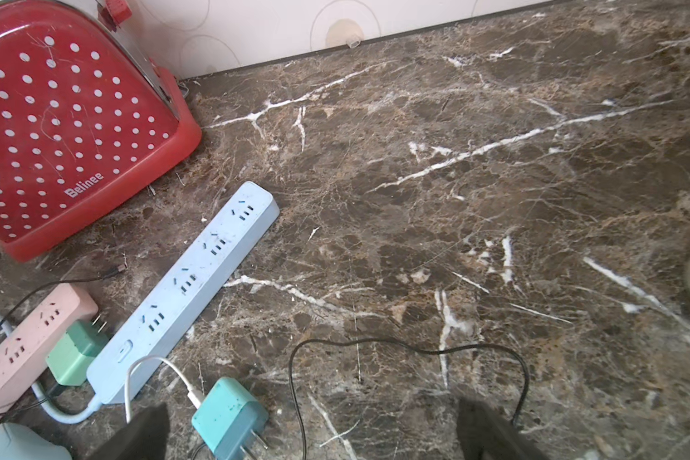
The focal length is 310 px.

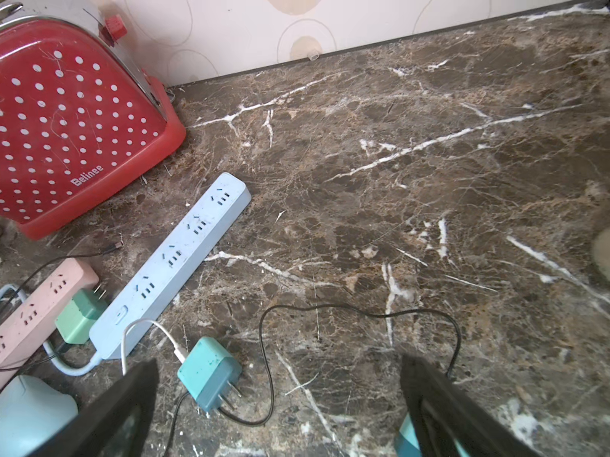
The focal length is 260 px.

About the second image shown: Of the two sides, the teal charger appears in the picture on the left.
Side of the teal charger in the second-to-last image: left.
